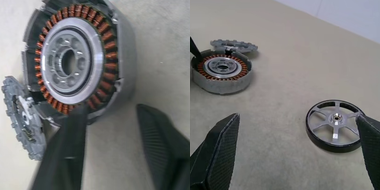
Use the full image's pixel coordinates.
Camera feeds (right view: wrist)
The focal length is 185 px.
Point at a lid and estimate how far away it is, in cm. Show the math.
Position in the image: (233, 44)
Opposite edges: (210, 43), (257, 48)
Span in pixels = √((257 - 210)² + (48 - 43)²) = 47 px
True span ≈ 9.1 cm
Distance = focal length · true span / span in pixels = 185 · 9.1 / 47 = 35.8 cm
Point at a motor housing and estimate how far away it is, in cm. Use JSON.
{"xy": [221, 71], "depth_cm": 28.5}
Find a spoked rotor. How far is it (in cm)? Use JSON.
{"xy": [335, 125], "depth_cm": 23.7}
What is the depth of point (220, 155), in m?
0.072
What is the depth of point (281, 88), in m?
0.320
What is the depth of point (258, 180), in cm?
18.8
